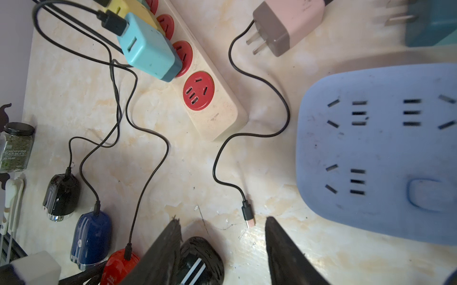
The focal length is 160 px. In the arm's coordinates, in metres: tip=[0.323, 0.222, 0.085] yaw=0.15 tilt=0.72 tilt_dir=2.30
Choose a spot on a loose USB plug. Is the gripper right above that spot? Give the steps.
Loose USB plug: pixel (246, 211)
Spot straight below the gripper: (255, 199)
Error right in the picture ≈ -0.007 m
Error up in the picture ≈ -0.010 m
Picture right, in the arm's axes = (cos(yaw), sin(yaw)) = (cos(0.15), sin(0.15)) = (0.989, 0.149)
Picture up, in the arm's axes = (-sin(yaw), cos(yaw)) = (-0.149, 0.989)
Move = error right × picture right + error up × picture up = -0.007 × (0.989, 0.149) + (-0.010) × (-0.149, 0.989) = (-0.005, -0.011) m
New position = tip + move = (0.323, 0.222) + (-0.005, -0.011) = (0.318, 0.211) m
Distance to move = √((-0.005)² + (-0.011)²) = 0.012 m
Lined up (within 0.02 m)? 0.012 < 0.02, so yes
